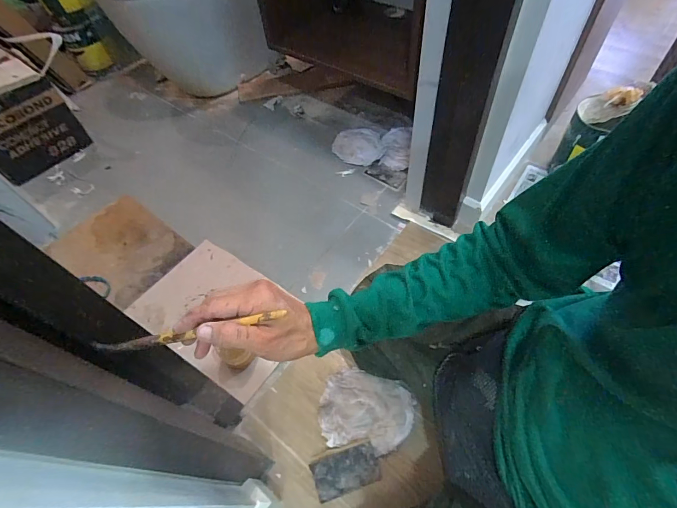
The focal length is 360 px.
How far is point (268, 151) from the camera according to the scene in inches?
48.05

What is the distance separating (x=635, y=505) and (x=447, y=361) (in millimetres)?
267

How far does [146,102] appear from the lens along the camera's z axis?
1.384 meters

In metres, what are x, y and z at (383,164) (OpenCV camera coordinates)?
(0.141, -0.284, 1.138)

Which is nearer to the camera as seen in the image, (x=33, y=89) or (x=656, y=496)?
(x=656, y=496)

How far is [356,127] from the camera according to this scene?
1.256m

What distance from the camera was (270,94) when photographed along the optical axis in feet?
4.504

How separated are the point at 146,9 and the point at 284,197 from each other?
0.672 m

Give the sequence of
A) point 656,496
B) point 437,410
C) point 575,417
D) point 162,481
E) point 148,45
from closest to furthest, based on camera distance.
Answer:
point 656,496 < point 575,417 < point 162,481 < point 437,410 < point 148,45

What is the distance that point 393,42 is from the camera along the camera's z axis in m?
1.061

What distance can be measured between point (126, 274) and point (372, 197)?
2.294 feet

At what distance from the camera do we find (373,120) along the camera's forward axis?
127.1 cm

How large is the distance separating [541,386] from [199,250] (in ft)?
2.832

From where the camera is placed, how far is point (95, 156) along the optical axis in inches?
48.86

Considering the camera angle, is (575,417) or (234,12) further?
(234,12)

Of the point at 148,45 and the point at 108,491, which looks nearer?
the point at 108,491

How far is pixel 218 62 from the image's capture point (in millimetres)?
1316

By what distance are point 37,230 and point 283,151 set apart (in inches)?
28.74

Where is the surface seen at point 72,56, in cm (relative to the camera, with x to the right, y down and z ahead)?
(-107.0, -79.7, 146.9)

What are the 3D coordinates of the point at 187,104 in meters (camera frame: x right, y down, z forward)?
(-0.566, -0.562, 1.367)

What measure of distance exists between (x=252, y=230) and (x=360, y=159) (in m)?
0.407

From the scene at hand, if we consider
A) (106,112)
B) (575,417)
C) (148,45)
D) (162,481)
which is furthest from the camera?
(106,112)

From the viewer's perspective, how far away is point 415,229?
98.6cm
